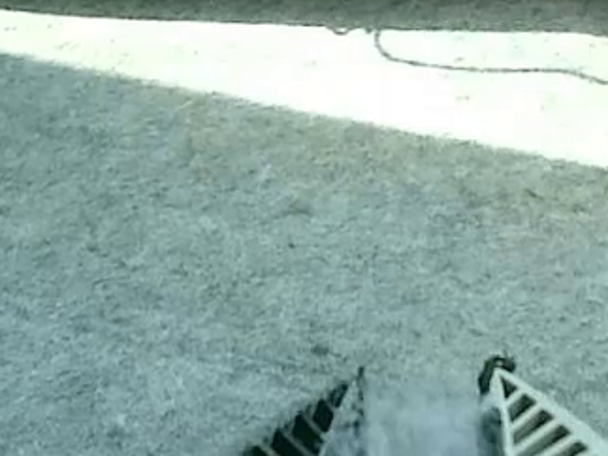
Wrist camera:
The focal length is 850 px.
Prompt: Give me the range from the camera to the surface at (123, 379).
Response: Looks like 26.8 cm.

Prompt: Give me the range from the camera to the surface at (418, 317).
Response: Looks like 26.1 cm.

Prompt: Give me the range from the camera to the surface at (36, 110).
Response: Looks like 38.9 cm.

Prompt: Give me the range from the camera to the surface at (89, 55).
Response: Looks like 41.5 cm.

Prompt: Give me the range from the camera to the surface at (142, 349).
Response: Looks like 27.5 cm.

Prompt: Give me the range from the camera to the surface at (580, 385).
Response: Looks like 23.1 cm.

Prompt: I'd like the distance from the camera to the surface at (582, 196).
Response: About 28.4 cm from the camera.

